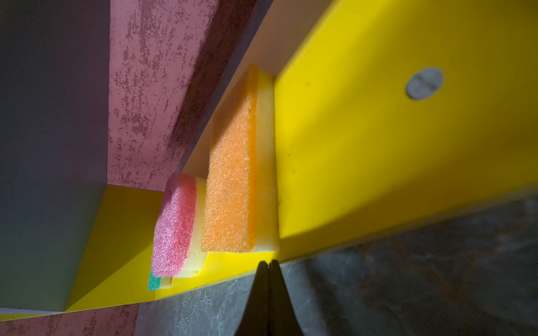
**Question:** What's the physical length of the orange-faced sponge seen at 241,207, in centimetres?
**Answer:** A ruler laid along the orange-faced sponge seen at 241,207 would read about 10.9 centimeters.

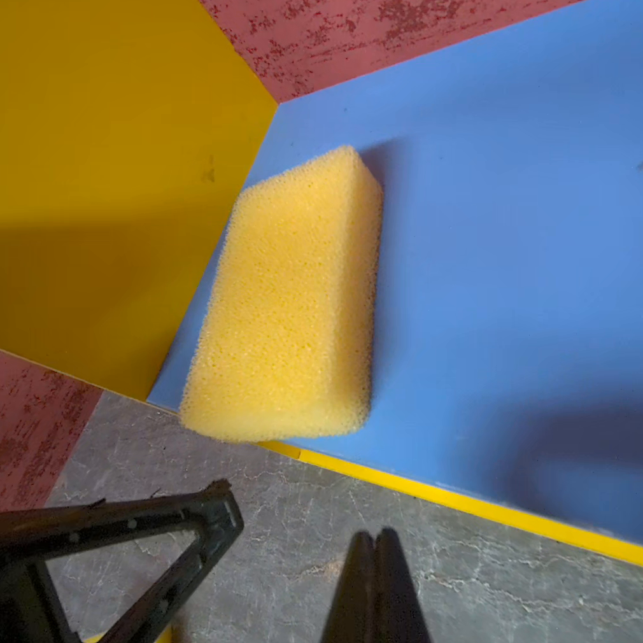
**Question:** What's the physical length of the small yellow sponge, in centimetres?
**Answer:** A ruler laid along the small yellow sponge would read about 11.1 centimeters.

